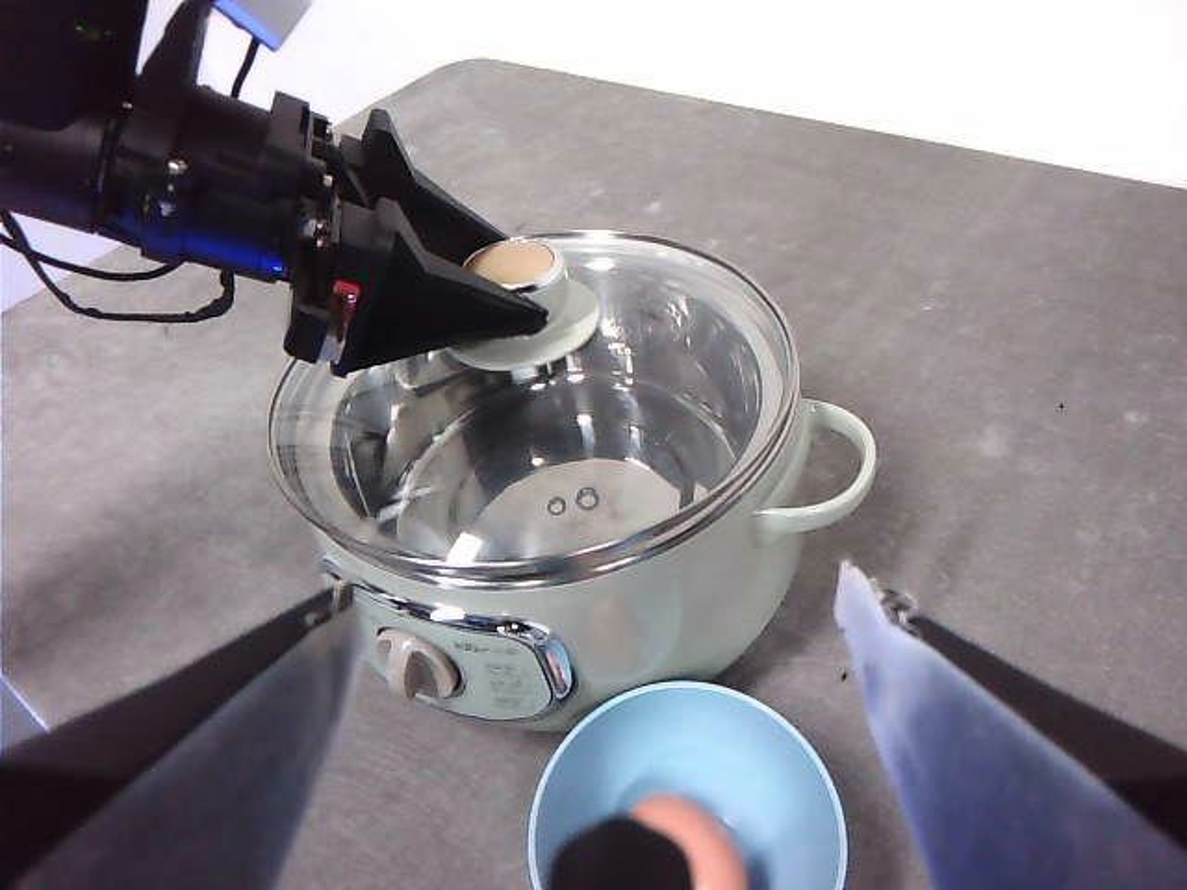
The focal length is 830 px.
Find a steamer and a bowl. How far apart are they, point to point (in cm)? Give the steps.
Steamer: at (707, 594), depth ≈ 34.3 cm
Bowl: at (594, 777), depth ≈ 36.1 cm
Gap across the image ≈ 9.5 cm
Depth gap = 36.1 - 34.3 = 1.8 cm
Straight-line distance = √(gap across the image² + depth gap²) = √(9.5² + 1.8²) = 9.7 cm
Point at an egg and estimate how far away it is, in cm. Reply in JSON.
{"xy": [690, 829], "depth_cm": 33.3}
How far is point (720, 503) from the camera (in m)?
0.326
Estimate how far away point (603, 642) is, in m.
0.336
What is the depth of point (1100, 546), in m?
0.447
